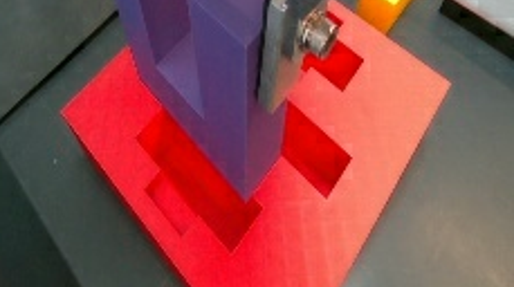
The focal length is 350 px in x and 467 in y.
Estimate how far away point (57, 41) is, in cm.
37.7
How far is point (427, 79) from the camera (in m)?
0.287
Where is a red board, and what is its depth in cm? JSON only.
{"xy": [268, 270], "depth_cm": 23.3}
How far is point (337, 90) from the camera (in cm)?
28.7
